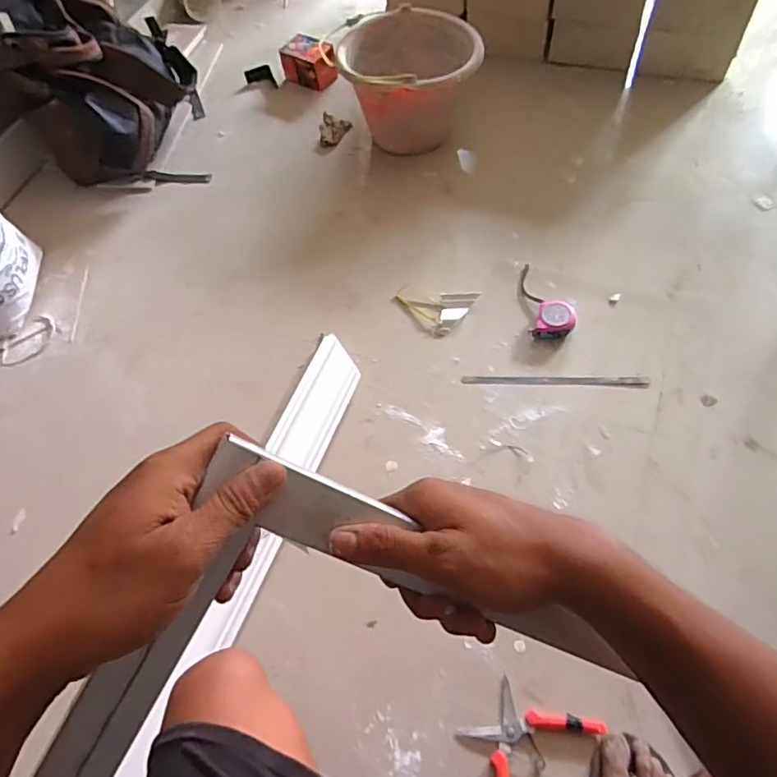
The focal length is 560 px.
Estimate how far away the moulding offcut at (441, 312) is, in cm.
103.5
